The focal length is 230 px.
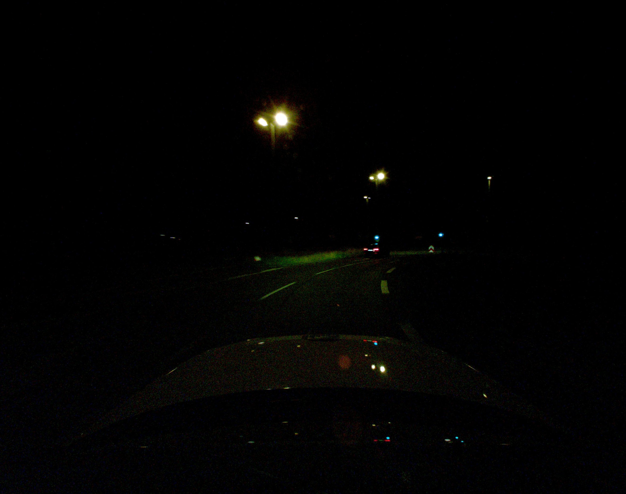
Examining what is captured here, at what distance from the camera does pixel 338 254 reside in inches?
953

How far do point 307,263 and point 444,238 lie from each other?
45300mm

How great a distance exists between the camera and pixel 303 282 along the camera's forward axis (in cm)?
953

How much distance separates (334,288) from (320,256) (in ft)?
42.6

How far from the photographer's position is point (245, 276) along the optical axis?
11.1 meters

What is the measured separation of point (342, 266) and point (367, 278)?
18.2ft

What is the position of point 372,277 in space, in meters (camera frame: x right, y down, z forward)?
(2.64, 1.51, 11.22)

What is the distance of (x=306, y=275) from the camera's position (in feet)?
38.4

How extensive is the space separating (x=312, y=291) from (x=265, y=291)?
153cm

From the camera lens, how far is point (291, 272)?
1303cm

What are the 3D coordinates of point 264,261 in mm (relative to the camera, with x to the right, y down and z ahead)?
(-3643, 1061, 16080)

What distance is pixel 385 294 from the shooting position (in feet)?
24.2

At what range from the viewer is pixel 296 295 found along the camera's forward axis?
7.05 metres

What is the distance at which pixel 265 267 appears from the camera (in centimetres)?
1600

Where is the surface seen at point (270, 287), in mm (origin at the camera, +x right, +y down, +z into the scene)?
(-1642, 1470, 8230)

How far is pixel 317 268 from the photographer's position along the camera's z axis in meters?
15.0
